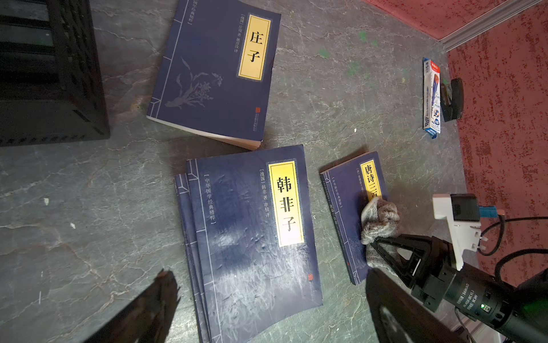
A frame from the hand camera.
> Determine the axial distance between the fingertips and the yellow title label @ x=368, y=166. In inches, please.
roughly 10.4in
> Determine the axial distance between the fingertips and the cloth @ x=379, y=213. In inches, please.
roughly 8.1in
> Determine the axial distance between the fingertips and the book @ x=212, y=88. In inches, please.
roughly 7.7in
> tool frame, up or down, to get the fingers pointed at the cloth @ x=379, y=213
down
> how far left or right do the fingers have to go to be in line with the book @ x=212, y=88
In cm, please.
left 7.4cm
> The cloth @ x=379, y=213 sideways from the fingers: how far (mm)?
right 189mm
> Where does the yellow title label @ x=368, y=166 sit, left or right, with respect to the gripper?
right
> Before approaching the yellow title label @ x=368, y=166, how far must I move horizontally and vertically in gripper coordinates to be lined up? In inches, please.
right 7.1in; down 2.7in
